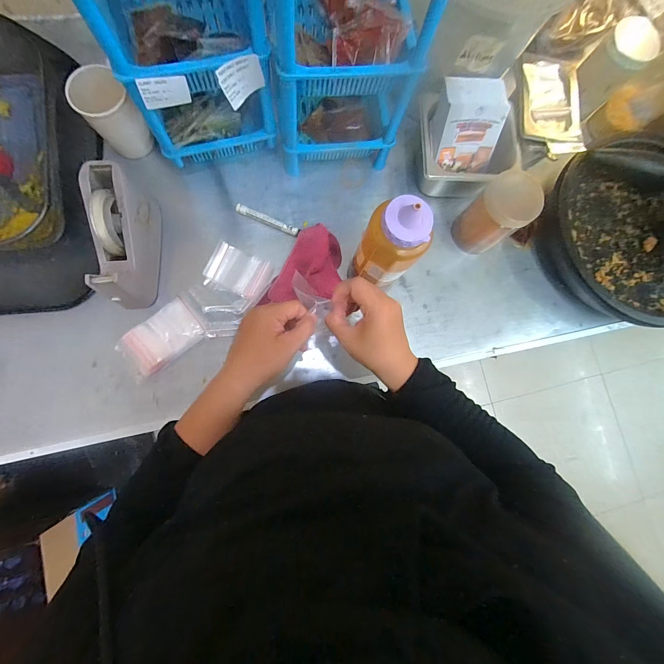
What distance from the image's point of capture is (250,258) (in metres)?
0.558

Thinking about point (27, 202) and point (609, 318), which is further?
point (609, 318)

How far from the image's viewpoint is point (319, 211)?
1.924 ft

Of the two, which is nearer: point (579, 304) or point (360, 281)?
point (360, 281)

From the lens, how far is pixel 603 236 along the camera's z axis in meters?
0.582

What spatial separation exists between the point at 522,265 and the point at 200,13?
69.3cm

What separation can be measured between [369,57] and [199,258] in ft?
1.314

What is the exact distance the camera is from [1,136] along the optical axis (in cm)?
52.6

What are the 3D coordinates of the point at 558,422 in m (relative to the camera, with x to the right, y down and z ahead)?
(1.210, 0.482, 1.635)

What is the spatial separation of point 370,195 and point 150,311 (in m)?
0.447

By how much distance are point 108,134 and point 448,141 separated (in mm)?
568

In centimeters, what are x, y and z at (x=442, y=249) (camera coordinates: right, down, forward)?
(22.1, -16.4, 61.0)

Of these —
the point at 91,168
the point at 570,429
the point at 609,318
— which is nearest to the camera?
the point at 91,168

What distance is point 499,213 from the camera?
1.599 feet

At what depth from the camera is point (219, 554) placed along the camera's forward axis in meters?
0.288

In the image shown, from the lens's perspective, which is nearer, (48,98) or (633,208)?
(48,98)

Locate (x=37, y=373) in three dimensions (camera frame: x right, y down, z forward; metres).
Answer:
(-0.478, 0.067, 0.496)

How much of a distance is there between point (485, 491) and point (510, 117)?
23.97 inches

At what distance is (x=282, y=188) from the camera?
58.7 cm

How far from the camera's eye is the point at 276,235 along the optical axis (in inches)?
22.04

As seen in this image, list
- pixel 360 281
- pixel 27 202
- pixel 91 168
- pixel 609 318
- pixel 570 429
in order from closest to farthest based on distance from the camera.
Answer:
pixel 360 281 → pixel 91 168 → pixel 27 202 → pixel 609 318 → pixel 570 429

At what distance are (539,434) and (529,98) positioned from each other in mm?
1753

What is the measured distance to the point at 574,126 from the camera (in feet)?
1.785
